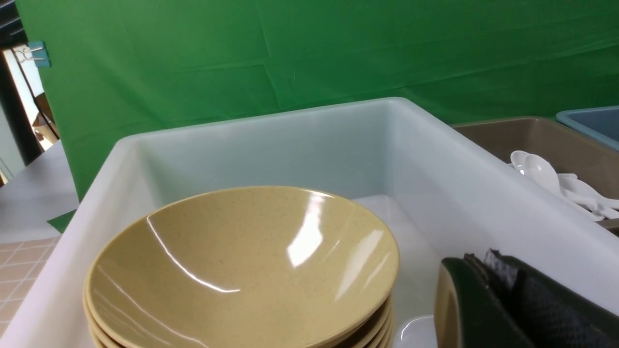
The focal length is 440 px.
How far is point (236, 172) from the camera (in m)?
0.627
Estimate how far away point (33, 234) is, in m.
0.698
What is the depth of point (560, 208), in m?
0.343
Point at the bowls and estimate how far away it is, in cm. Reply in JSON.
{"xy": [241, 261], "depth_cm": 41.2}
